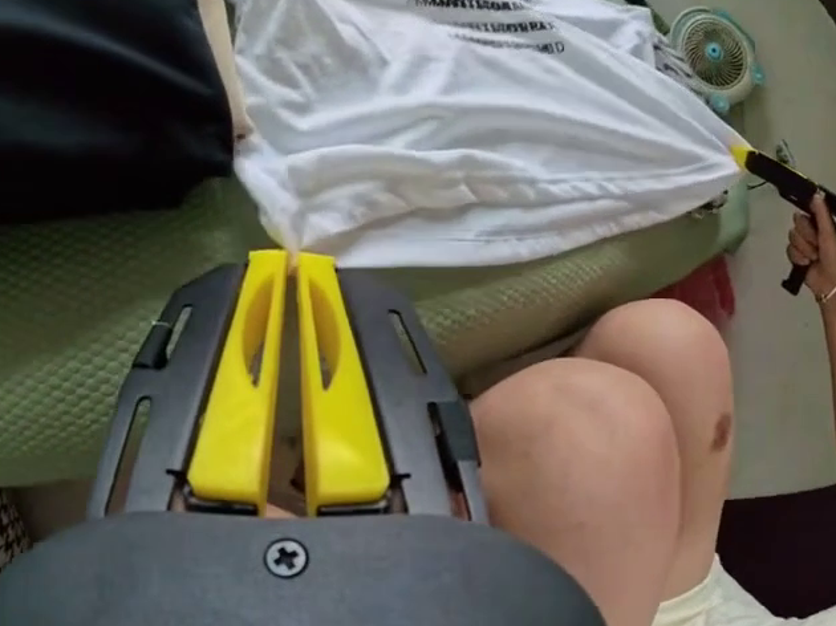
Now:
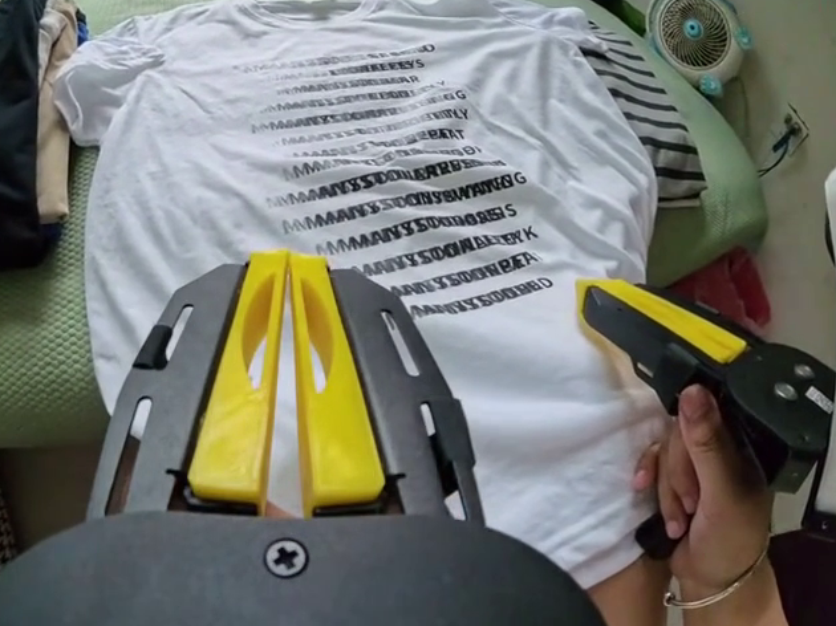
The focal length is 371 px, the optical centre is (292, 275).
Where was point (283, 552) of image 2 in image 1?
on the gripper
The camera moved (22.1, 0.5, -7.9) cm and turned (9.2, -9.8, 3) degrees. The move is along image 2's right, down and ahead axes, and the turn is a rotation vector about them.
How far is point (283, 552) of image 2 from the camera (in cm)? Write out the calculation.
In image 1: it moves with the camera, so can't triangulate
Estimated depth ≈ 4.9 cm
